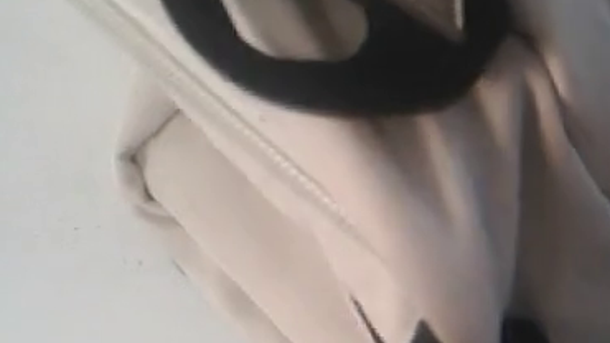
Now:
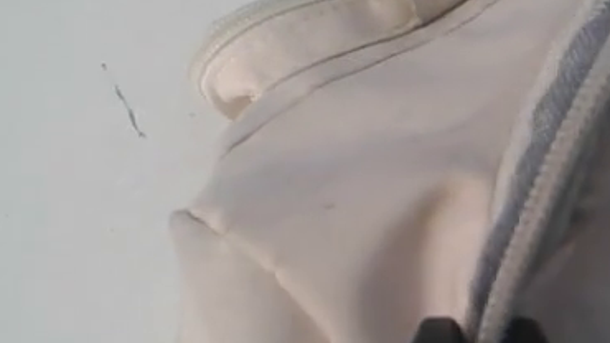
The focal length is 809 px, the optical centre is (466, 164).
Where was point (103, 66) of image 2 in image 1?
out of view
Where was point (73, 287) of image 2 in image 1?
out of view
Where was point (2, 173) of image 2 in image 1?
out of view
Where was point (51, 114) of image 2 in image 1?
out of view
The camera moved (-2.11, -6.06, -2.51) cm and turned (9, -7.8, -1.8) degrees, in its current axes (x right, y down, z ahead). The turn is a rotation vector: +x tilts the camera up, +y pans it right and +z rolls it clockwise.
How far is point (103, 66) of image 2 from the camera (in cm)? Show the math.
In image 1: out of view, so can't triangulate
Depth ≈ 36.3 cm
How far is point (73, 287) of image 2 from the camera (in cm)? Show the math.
In image 1: out of view, so can't triangulate
Depth ≈ 33.3 cm
